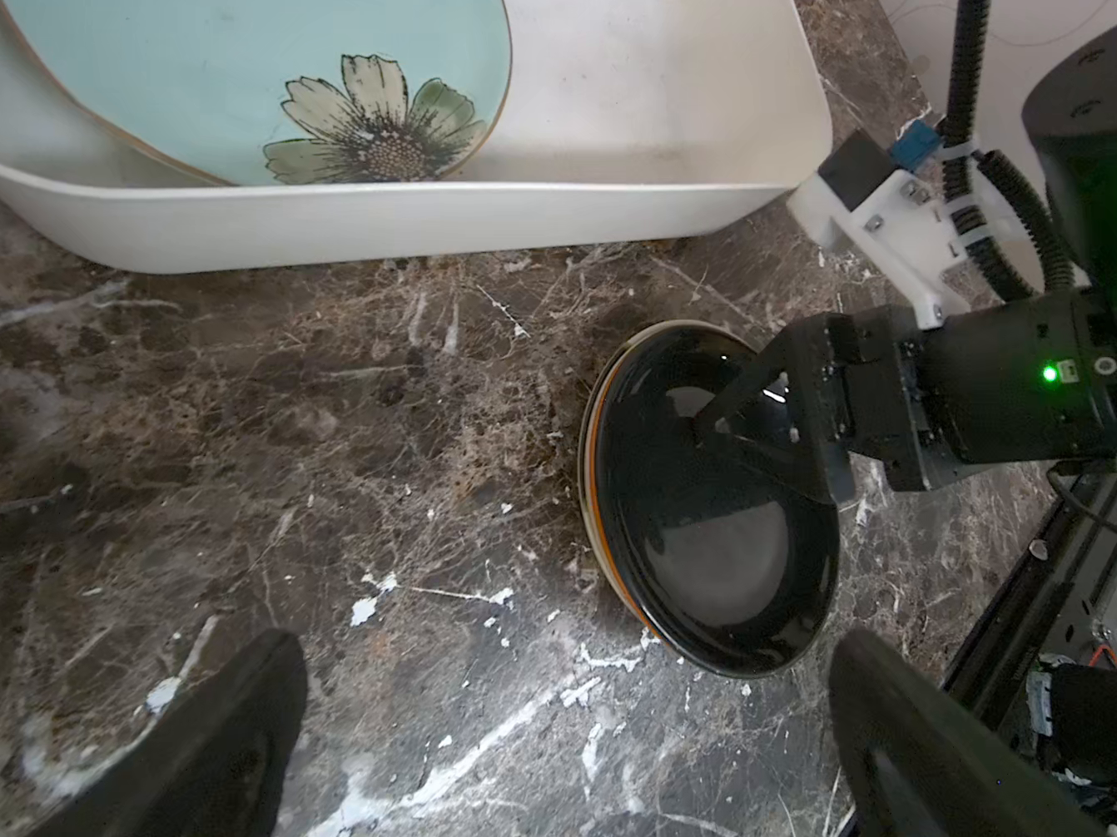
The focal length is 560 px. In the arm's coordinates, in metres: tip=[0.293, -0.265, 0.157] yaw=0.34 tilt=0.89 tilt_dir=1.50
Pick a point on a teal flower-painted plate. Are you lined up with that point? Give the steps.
Teal flower-painted plate: at (253, 1)
Spot straight below the gripper: (390, 604)
Error right in the picture ≈ -0.083 m
Error up in the picture ≈ 0.232 m
Picture right, in the arm's axes = (cos(yaw), sin(yaw)) = (cos(0.34), sin(0.34)) = (0.943, 0.333)
Picture up, in the arm's axes = (-sin(yaw), cos(yaw)) = (-0.333, 0.943)
Move = error right × picture right + error up × picture up = -0.083 × (0.943, 0.333) + 0.232 × (-0.333, 0.943) = (-0.156, 0.191) m
New position = tip + move = (0.293, -0.265) + (-0.156, 0.191) = (0.137, -0.074) m
Distance to move = √((-0.156)² + 0.191²) = 0.247 m
Lined up (within 0.02 m)? 0.247 ≥ 0.02, so no
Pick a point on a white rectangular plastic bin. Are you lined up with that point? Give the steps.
White rectangular plastic bin: at (664, 122)
Spot straight below the gripper: (390, 604)
Error right in the picture ≈ 0.142 m
Error up in the picture ≈ 0.256 m
Picture right, in the arm's axes = (cos(yaw), sin(yaw)) = (cos(0.34), sin(0.34)) = (0.943, 0.333)
Picture up, in the arm's axes = (-sin(yaw), cos(yaw)) = (-0.333, 0.943)
Move = error right × picture right + error up × picture up = 0.142 × (0.943, 0.333) + 0.256 × (-0.333, 0.943) = (0.049, 0.289) m
New position = tip + move = (0.293, -0.265) + (0.049, 0.289) = (0.342, 0.024) m
Distance to move = √(0.049² + 0.289²) = 0.293 m
Lined up (within 0.02 m)? 0.293 ≥ 0.02, so no
